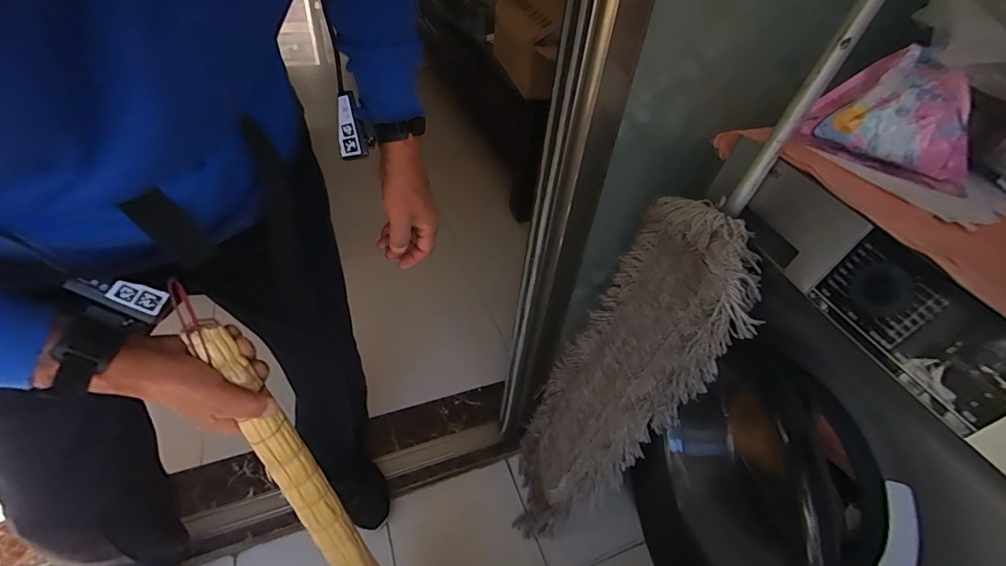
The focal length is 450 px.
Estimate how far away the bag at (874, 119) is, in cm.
52.8
